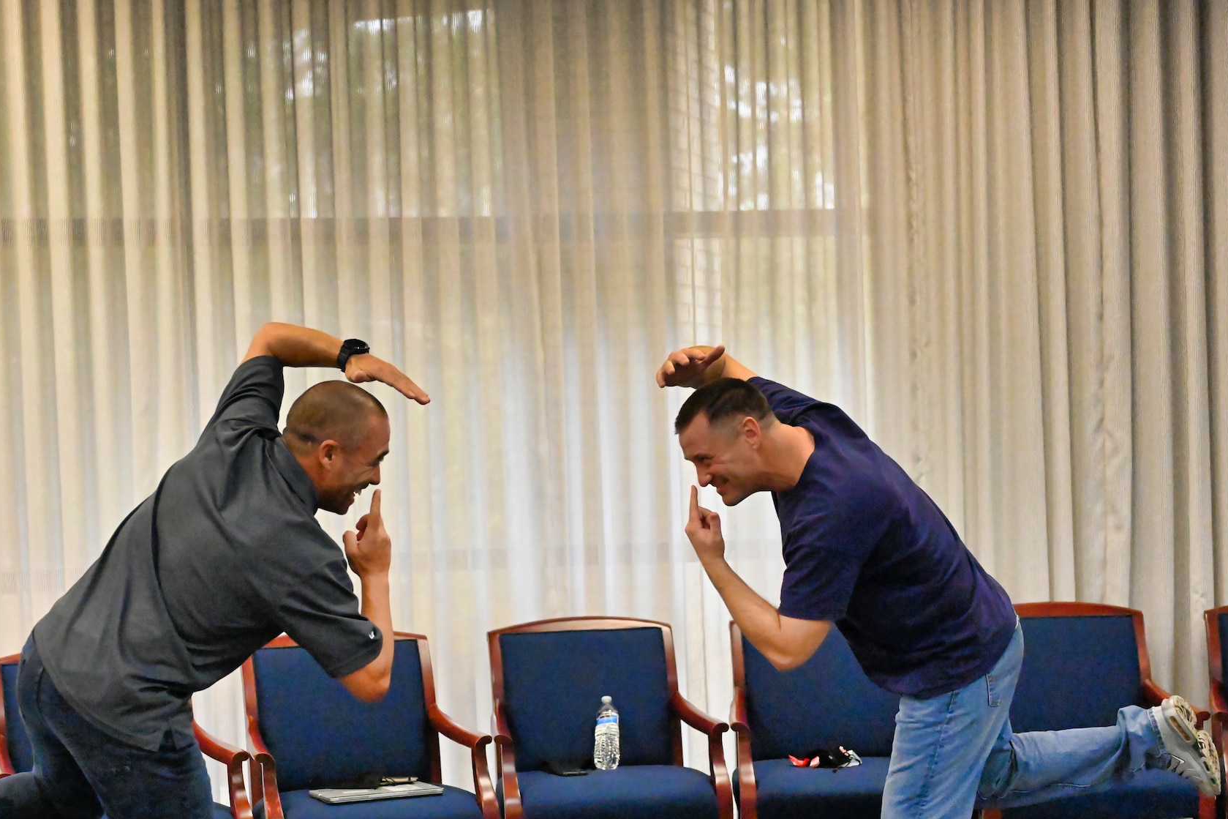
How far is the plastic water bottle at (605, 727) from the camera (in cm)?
432.8
